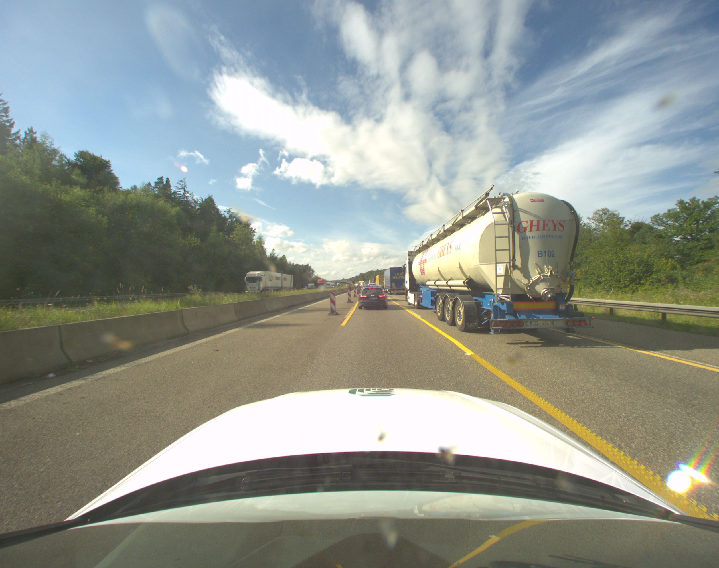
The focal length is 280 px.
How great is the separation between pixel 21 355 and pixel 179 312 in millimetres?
4062

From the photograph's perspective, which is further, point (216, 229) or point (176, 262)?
point (216, 229)

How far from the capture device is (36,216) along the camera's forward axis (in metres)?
24.3

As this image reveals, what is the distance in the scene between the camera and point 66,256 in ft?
82.1

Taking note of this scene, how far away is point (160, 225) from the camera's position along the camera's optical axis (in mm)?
35695

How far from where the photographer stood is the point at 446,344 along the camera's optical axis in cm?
681

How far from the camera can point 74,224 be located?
26088 millimetres

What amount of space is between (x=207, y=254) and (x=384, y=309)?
44144 millimetres

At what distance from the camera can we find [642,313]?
456 inches

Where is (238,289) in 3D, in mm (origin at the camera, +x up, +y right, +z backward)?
(-1155, -25230, -59138)

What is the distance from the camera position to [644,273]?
1800 centimetres

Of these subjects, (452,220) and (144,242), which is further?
(144,242)

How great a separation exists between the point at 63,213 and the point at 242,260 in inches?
1376

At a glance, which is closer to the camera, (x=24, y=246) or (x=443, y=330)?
(x=443, y=330)

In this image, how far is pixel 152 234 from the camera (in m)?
35.1

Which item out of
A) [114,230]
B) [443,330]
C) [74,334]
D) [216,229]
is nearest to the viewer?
[74,334]

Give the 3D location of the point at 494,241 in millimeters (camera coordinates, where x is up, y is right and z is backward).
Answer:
(1012, 3294, -6590)

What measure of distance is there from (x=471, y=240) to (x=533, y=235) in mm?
1585

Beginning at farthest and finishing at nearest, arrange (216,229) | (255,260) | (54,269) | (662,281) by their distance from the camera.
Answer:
(255,260), (216,229), (54,269), (662,281)

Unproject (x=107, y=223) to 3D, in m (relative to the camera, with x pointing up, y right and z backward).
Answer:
(6.44, -27.24, -30.93)

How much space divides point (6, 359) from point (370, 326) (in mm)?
8394

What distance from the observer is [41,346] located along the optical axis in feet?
17.6

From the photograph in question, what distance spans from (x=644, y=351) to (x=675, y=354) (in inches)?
17.2
